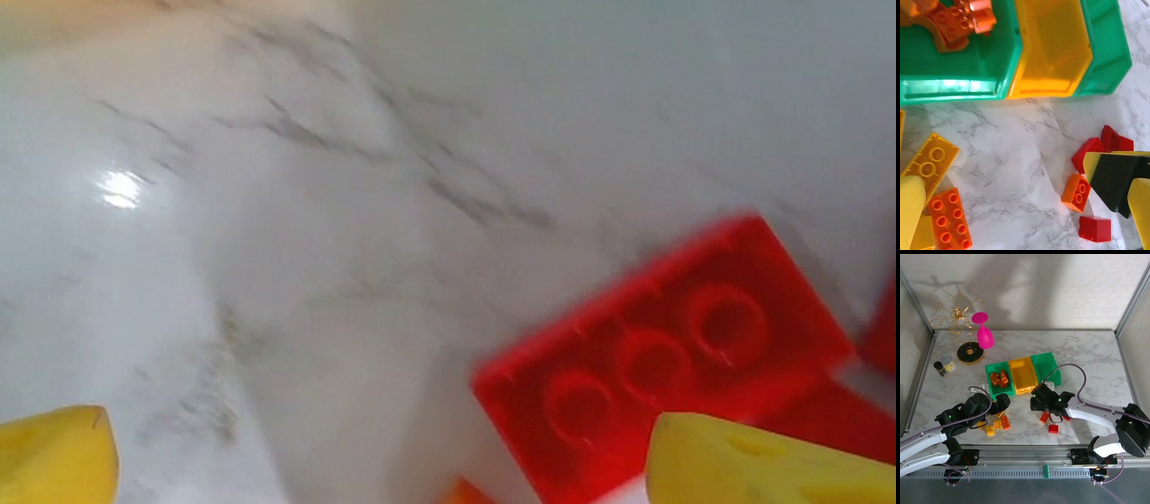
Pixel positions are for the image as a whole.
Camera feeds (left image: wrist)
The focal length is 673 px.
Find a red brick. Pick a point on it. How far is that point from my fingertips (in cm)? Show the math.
Where the fingertips would meet: pixel (382, 446), depth ≈ 9.3 cm
Red brick: pixel (667, 361), depth ≈ 12.7 cm
Forward = object depth - fingertip depth = 12.7 - 9.3 = 3.4 cm
Right of the fingertips ≈ 5.4 cm
Down from the fingertips ≈ -0.3 cm
Total distance = √(forward² + right² + down²) = √(3.4² + 5.4² + (-0.3)²) = 6.4 cm
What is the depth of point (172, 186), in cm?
16.5
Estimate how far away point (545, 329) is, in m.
0.150
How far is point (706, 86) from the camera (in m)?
0.147
